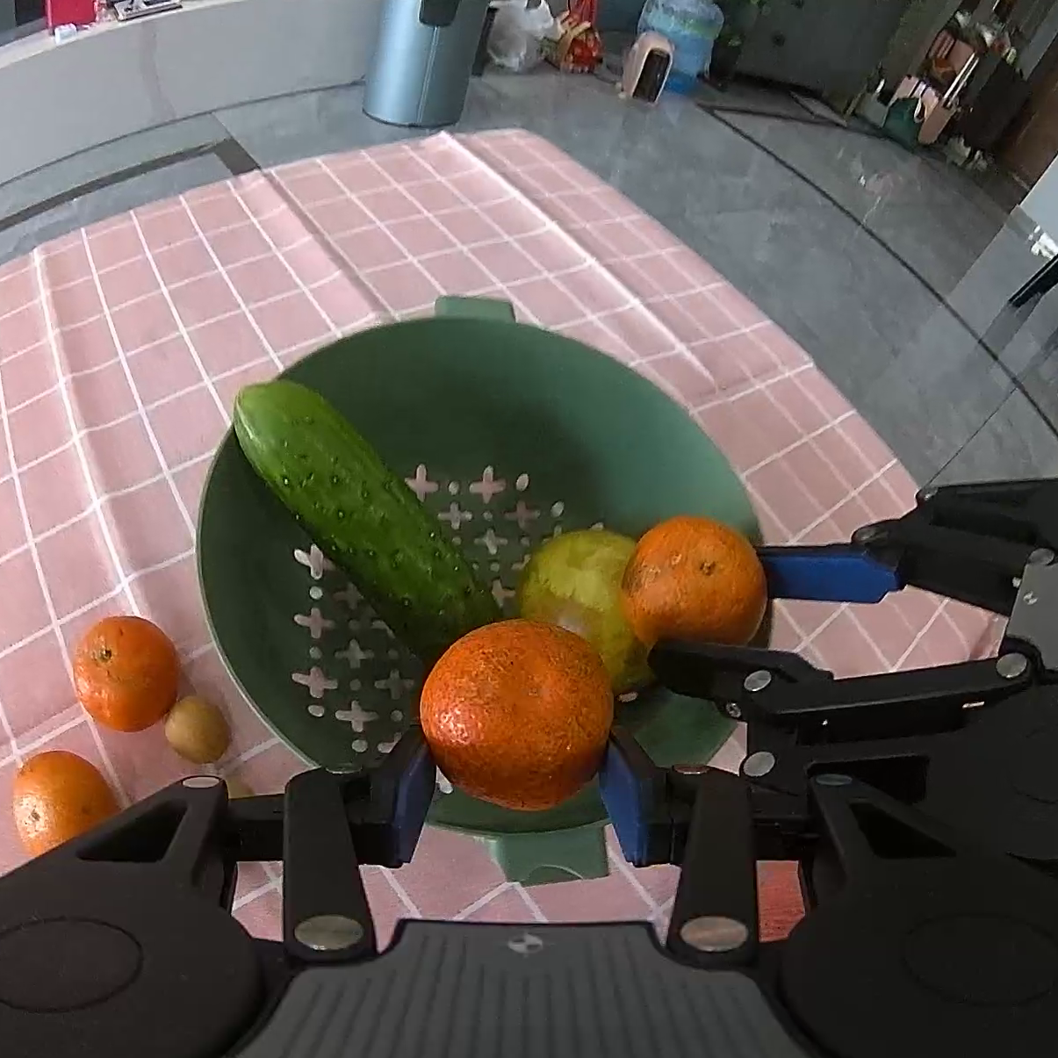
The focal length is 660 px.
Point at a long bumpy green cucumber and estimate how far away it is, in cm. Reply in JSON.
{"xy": [353, 508], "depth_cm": 20.4}
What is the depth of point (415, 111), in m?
1.207
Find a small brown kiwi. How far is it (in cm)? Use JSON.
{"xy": [196, 728], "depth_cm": 21.3}
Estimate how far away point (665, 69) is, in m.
1.505
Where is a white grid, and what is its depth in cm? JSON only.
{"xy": [39, 396], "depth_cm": 27.4}
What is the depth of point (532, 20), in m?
1.401
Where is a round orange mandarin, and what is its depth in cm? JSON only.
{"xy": [518, 713], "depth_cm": 12.8}
